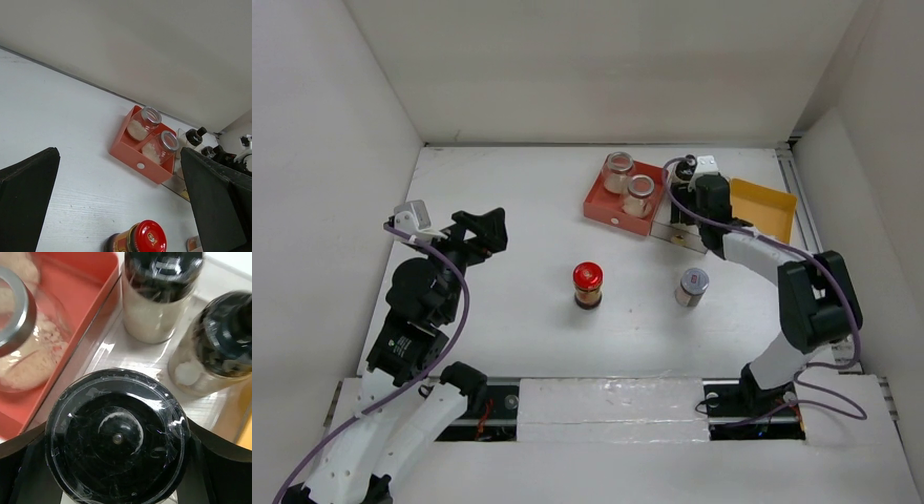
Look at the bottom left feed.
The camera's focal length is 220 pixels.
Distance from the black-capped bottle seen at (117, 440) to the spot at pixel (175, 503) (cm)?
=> roughly 17 centimeters
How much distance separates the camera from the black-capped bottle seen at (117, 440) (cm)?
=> roughly 9 centimeters
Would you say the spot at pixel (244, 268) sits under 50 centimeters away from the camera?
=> yes
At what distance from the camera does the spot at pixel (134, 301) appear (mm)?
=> roughly 183 millimeters
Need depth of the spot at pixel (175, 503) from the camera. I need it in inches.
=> roughly 9 inches
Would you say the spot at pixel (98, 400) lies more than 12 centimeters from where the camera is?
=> no
